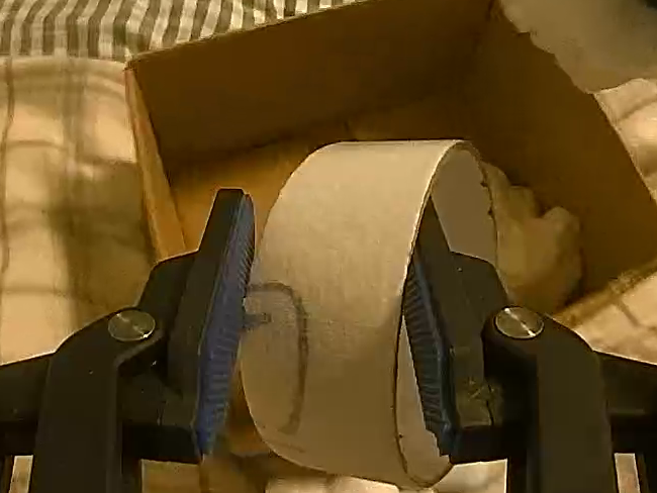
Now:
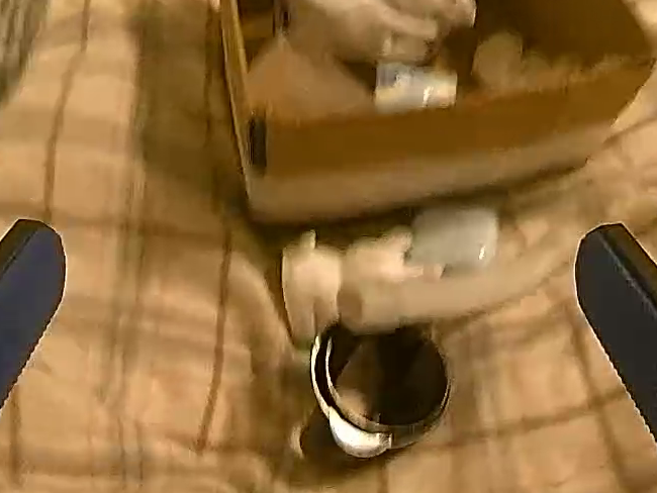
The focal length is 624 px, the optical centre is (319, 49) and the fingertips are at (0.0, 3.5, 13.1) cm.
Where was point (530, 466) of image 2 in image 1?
out of view
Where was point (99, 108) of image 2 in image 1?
[35, 336]
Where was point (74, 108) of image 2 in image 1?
[8, 338]
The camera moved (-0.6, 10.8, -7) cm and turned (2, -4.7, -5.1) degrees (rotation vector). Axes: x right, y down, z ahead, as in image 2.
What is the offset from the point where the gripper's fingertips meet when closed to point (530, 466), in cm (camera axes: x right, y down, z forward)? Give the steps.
Match in image 1: out of view, so can't triangulate
Estimated depth ≈ 19.2 cm
Right of the camera ≈ 8.2 cm
Down from the camera ≈ 16.2 cm
From the fingertips = (right, down, depth) − fingertips = (8.2, 16.2, 19.2) − (0.0, 3.5, 13.1) = (8.2, 12.7, 6.1) cm
Between the fingers? no
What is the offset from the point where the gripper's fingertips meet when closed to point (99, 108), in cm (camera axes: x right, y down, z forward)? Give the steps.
Match in image 1: (35, 336)
Lens distortion: too large to triangulate
Estimated depth ≈ 32.6 cm
Right of the camera ≈ -12.0 cm
Down from the camera ≈ 3.2 cm
From the fingertips = (right, down, depth) − fingertips = (-12.0, 3.2, 32.6) − (0.0, 3.5, 13.1) = (-12.0, -0.3, 19.5) cm
Between the fingers? no
